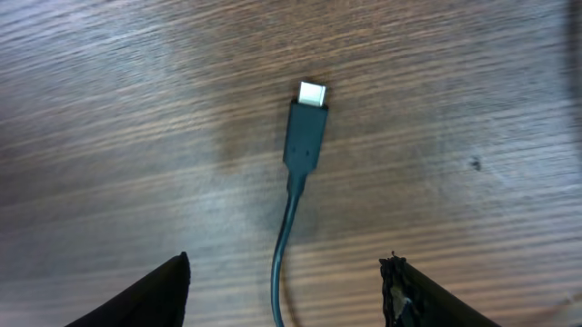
What's the depth of the spot at pixel <125, 199> in this frame (cm)?
=> 11.9
Depth to the spot at pixel <568, 122>, please. Answer in cm.
=> 9.7
In this image, is the spot at pixel <43, 211> over 20 cm away from the camera? Reply YES or NO.
=> NO.
